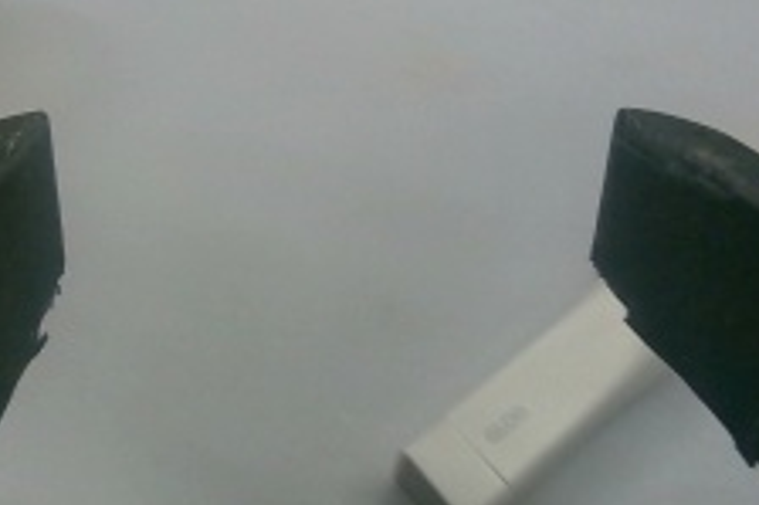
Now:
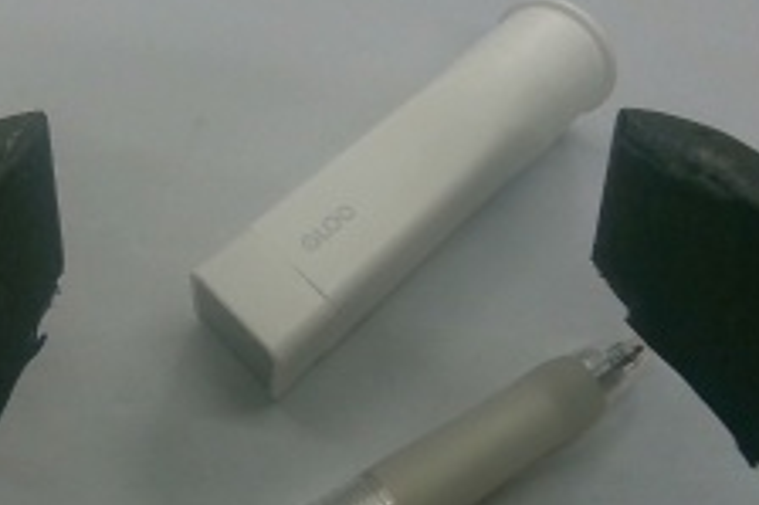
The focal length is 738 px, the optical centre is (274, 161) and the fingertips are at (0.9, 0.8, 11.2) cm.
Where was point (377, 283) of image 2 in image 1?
[543, 470]
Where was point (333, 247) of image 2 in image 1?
[511, 440]
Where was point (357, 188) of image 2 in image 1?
[528, 391]
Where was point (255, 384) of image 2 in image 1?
out of view
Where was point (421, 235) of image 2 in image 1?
[579, 434]
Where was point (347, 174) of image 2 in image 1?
[519, 379]
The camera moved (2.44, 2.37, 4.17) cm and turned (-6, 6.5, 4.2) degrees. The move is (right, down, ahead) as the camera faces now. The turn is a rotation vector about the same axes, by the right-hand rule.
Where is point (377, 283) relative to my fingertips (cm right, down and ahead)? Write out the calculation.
Same point in image 1: (543, 470)
Lens distortion: small
Corrected for the turn = (543, 470) rotated by (6, -6.5, -4.2) degrees = (461, 358)
Disparity in x = 461 - 377 = 84 px
Pixels from centre = 461 - 274 = 187 px
Depth = (focal length · move right - pixels from centre · move ahead) / disparity = (738 · 2.44 - 187 · 4.17) / 84 = (1800.72 - 779.79) / 84 = 1020.93 / 84 = 12.2 cm
Right of the camera = (x - centre x) · depth / focal length = (377 - 274) · 12.2 / 738 = 1.7 cm
Down from the camera = (y - centre y) · depth / focal length = (283 - 161) · 12.2 / 738 = 2.0 cm
From the fingertips = (right, down, depth) - fingertips = (1.7, 2.0, 12.2) - (0.9, 0.8, 11.2) = (0.8, 1.2, 1.0) cm
Between the fingers? maybe
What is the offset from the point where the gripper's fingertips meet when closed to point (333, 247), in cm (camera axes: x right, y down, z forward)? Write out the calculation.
Same point in image 1: (511, 440)
Lens distortion: small
Corrected for the turn = (511, 440) rotated by (6, -6.5, -4.2) degrees = (431, 334)
Disparity in x = 431 - 333 = 98 px
Pixels from centre = 431 - 274 = 157 px
Depth = (focal length · move right - pixels from centre · move ahead) / disparity = (738 · 2.44 - 157 · 4.17) / 98 = (1800.72 - 654.69) / 98 = 1146.03 / 98 = 11.7 cm
Right of the camera = (x - centre x) · depth / focal length = (333 - 274) · 11.7 / 738 = 0.9 cm
Down from the camera = (y - centre y) · depth / focal length = (247 - 161) · 11.7 / 738 = 1.4 cm
From the fingertips = (right, down, depth) - fingertips = (0.9, 1.4, 11.7) - (0.9, 0.8, 11.2) = (0.0, 0.6, 0.5) cm
Between the fingers? yes
